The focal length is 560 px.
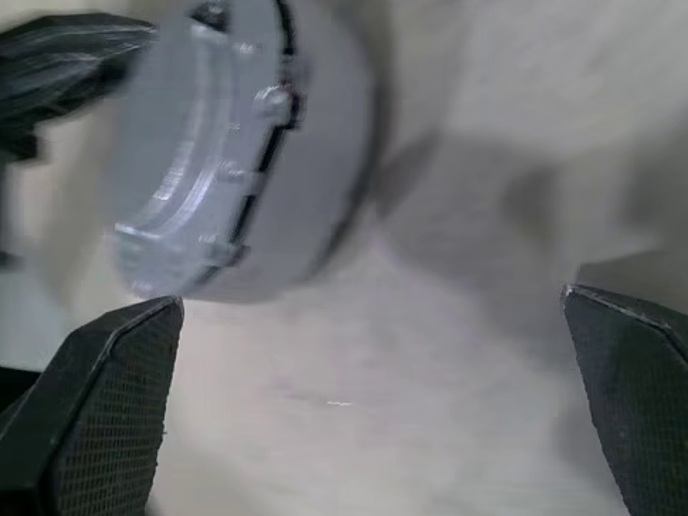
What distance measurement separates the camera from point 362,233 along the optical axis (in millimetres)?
134

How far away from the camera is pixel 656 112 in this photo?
9.3 centimetres

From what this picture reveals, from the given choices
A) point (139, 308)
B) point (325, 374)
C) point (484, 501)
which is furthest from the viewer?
point (325, 374)

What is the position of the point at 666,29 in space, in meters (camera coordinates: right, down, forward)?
(0.052, -0.037, 0.092)

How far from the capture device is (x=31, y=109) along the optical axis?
0.172 m

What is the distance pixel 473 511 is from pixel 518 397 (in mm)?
25

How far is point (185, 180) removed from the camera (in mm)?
128

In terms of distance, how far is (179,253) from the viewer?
0.116 metres

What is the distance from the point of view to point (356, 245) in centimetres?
13.5

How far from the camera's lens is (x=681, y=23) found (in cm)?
9.1

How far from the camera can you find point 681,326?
0.076 m

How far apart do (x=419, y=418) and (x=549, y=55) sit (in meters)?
0.078

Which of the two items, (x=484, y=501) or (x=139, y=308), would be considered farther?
(x=484, y=501)

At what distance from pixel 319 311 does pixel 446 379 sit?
0.039 meters

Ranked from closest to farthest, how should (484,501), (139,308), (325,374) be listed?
(139,308) → (484,501) → (325,374)

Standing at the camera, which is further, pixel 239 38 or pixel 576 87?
pixel 239 38

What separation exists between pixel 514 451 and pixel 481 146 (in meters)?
0.060

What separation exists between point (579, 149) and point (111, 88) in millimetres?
141

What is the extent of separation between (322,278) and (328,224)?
1.8cm

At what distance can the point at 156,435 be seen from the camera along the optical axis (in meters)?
0.084

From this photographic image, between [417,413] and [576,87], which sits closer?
[576,87]

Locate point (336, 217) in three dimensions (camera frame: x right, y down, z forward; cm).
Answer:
(-0.2, -1.0, 13.2)

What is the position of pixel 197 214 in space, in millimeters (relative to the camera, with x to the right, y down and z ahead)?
(-32, -10, 122)
